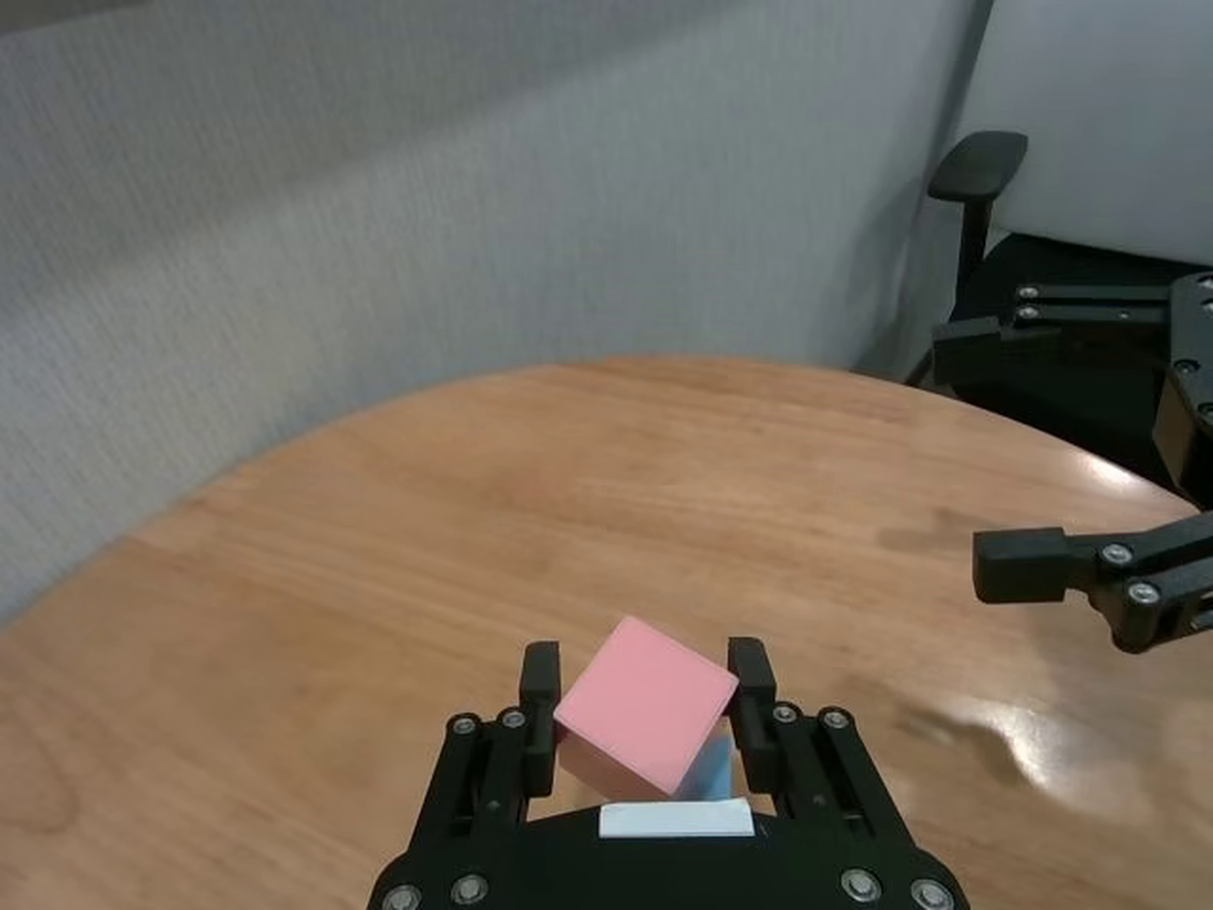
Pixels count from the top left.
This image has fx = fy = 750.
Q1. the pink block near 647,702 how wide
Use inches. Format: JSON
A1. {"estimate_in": 1.1}

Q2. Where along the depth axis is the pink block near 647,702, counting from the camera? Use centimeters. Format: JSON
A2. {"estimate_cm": 15.1}

